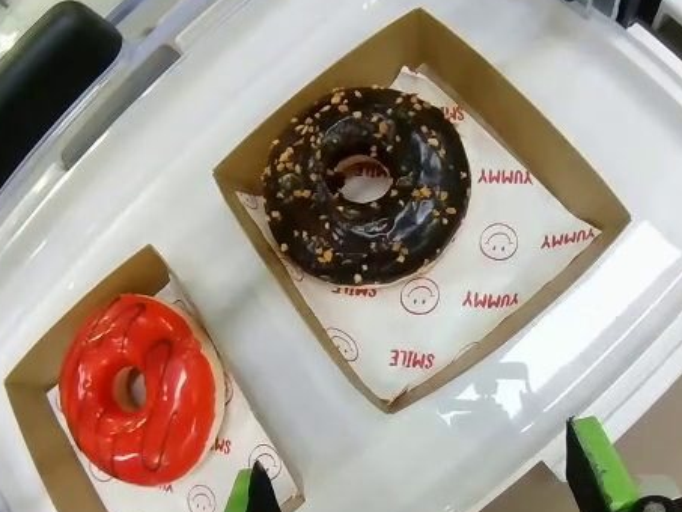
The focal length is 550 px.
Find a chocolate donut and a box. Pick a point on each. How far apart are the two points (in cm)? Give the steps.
Chocolate donut: pixel (344, 241), depth ≈ 22.4 cm
Box: pixel (411, 42), depth ≈ 24.5 cm
Difference in the image plane ≈ 10.2 cm
Depth difference = 24.5 - 22.4 = 2.1 cm
Straight-line distance = √(difference in the image plane² + depth difference²) = √(10.2² + 2.1²) = 10.4 cm
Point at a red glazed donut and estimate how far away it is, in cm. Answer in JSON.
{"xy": [146, 444], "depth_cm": 22.9}
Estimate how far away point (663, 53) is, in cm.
22.1
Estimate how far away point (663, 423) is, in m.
0.223
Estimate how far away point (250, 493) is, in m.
0.115
